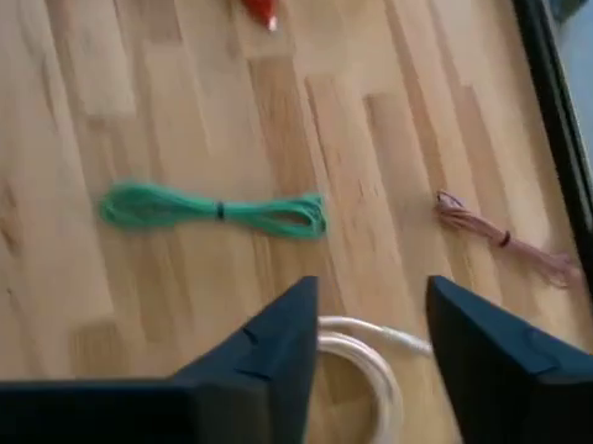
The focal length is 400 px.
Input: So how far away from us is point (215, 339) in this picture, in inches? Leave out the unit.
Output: 12.2
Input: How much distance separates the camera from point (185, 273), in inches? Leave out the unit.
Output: 12.2
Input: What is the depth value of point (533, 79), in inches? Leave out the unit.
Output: 14.8
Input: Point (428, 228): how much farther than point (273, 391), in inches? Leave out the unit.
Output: 11.2
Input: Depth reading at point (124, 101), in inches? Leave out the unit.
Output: 12.3
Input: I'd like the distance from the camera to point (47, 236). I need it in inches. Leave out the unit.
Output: 11.7
